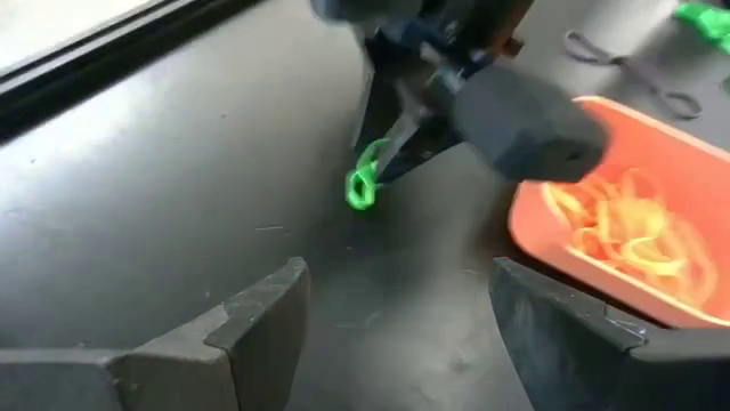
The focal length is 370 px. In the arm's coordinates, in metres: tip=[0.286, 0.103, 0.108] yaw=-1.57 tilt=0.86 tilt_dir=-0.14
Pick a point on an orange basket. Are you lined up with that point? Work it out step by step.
Orange basket: pixel (566, 246)
Where the gripper would land if it went straight down: (357, 337)
Error right in the image ≈ 0.113 m
Error up in the image ≈ 0.045 m
Image right, in the arm's axes = (cos(yaw), sin(yaw)) = (cos(-1.57), sin(-1.57)) = (0.001, -1.000)
Image up, in the arm's axes = (-sin(yaw), cos(yaw)) = (1.000, 0.001)
Move = error right × image right + error up × image up = 0.113 × (0.001, -1.000) + 0.045 × (1.000, 0.001) = (0.045, -0.113) m
New position = tip + move = (0.286, 0.103) + (0.045, -0.113) = (0.331, -0.010) m
Length of the move = √(0.045² + (-0.113)²) = 0.122 m
Lined up (within 0.02 m)? 0.122 ≥ 0.02, so no
